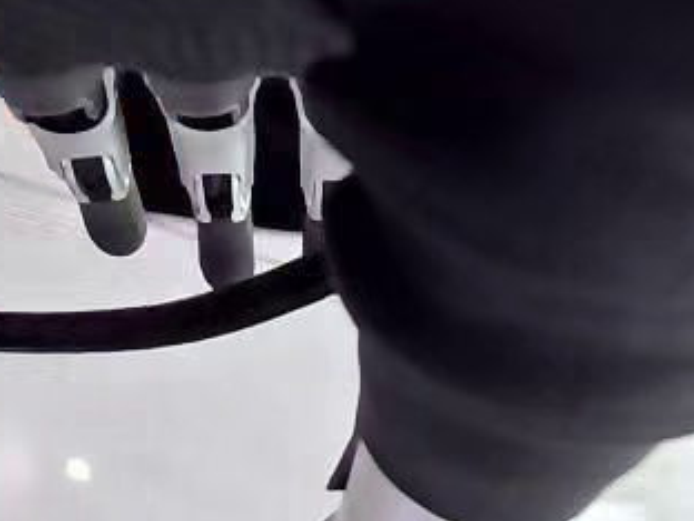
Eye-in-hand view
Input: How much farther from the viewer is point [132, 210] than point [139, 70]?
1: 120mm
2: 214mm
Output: 1: 120mm
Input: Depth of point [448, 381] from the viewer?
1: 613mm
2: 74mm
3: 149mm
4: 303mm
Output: 2: 74mm
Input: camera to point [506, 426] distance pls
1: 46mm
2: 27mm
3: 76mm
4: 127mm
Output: 3: 76mm
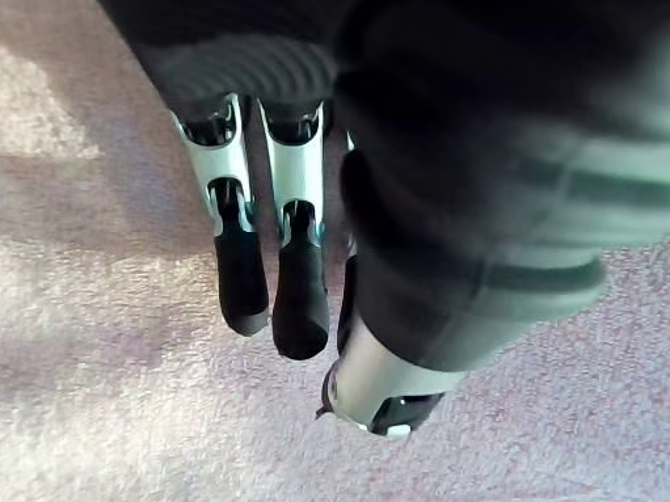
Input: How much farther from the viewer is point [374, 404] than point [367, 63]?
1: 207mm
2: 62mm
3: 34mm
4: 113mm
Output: 3: 34mm
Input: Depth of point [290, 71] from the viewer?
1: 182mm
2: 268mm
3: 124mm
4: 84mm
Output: 4: 84mm
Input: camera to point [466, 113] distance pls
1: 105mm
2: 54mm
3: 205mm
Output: 2: 54mm
